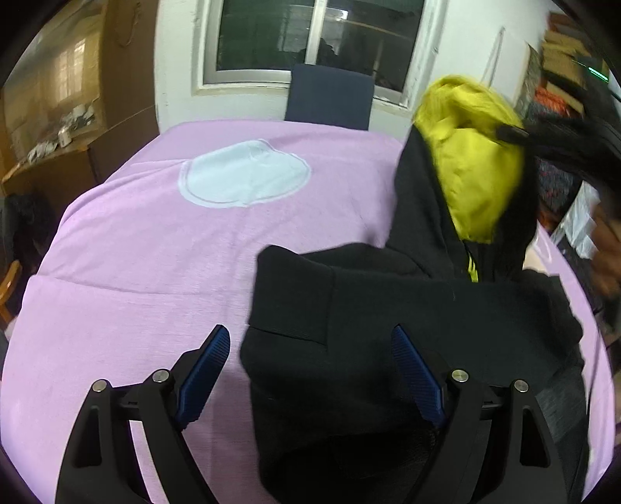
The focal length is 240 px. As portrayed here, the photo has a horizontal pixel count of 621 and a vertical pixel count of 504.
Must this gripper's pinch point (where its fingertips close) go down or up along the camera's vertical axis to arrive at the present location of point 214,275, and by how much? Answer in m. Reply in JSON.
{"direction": "up", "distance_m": 0.025}

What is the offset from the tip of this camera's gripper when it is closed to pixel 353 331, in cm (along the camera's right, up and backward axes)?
(2.5, -0.5, -0.3)

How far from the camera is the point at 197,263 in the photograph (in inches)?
7.14

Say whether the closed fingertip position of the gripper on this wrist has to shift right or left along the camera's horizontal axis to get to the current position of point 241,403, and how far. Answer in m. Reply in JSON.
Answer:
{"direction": "left", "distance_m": 0.041}

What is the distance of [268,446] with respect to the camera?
97 millimetres

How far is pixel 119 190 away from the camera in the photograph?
0.724 ft

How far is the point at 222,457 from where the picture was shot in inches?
3.78

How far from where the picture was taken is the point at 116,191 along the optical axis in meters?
0.218

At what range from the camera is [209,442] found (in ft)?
0.328

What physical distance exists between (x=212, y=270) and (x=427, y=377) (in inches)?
6.50

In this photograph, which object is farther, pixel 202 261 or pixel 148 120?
pixel 148 120

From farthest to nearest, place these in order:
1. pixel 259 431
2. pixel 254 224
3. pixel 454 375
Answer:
pixel 254 224 > pixel 259 431 > pixel 454 375

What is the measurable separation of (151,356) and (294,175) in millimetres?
256

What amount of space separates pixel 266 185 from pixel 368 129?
1.025m

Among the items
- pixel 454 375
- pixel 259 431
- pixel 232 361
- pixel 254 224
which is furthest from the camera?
pixel 254 224

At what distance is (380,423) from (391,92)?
1.355 meters

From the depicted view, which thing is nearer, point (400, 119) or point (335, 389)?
point (335, 389)

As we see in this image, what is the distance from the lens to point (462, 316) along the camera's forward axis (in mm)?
143

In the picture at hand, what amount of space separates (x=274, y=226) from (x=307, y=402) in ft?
0.532

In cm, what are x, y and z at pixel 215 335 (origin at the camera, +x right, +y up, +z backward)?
(-4.3, -3.2, -9.9)

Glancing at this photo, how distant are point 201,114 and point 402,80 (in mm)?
1044

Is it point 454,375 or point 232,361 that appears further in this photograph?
point 232,361

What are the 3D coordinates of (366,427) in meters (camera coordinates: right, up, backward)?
(0.028, -0.082, -0.098)

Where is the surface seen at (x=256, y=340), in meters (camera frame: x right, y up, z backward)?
(-0.030, -0.043, -0.126)

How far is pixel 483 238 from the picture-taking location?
0.681 ft

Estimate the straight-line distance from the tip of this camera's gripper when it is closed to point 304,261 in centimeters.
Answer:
4.3

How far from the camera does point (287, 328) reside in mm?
131
